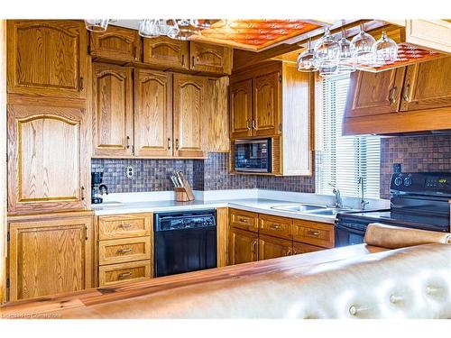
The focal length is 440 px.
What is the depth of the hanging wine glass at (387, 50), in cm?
177.9
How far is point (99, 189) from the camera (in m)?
4.160
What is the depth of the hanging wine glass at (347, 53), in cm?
181.3
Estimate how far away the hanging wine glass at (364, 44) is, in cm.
176.3
